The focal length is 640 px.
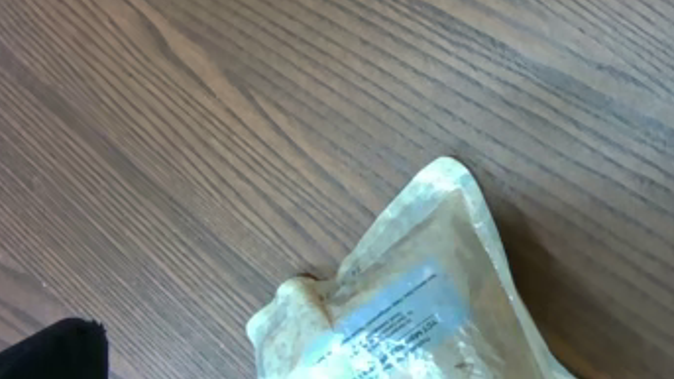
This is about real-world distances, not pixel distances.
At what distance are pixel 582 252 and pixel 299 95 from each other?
160 mm

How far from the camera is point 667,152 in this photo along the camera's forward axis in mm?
277

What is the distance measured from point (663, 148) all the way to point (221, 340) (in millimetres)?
243

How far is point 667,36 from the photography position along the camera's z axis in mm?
273

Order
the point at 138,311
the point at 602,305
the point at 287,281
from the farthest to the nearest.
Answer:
the point at 138,311 > the point at 287,281 > the point at 602,305

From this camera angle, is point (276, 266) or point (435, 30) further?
point (276, 266)

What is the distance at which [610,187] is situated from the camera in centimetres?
28.6

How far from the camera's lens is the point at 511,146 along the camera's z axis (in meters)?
0.299

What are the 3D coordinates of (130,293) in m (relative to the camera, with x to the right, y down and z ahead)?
(-0.110, 0.055, 0.369)

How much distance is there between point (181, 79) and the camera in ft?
1.149

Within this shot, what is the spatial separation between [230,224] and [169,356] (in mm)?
79

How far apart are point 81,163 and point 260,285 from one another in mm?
124

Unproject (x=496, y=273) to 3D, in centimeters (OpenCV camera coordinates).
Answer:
(7.5, 3.9, 29.5)

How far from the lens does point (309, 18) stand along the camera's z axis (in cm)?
32.5

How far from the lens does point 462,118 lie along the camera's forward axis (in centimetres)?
30.5

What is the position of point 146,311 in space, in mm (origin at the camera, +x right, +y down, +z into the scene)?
(-101, 64, 366)

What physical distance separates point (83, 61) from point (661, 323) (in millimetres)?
330

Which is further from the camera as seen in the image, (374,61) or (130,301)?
(130,301)

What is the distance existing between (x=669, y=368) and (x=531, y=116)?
0.430 feet

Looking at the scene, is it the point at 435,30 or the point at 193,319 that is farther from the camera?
the point at 193,319

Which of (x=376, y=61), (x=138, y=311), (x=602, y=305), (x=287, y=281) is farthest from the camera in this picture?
(x=138, y=311)

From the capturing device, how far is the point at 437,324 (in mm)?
284

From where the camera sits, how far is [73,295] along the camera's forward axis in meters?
0.380
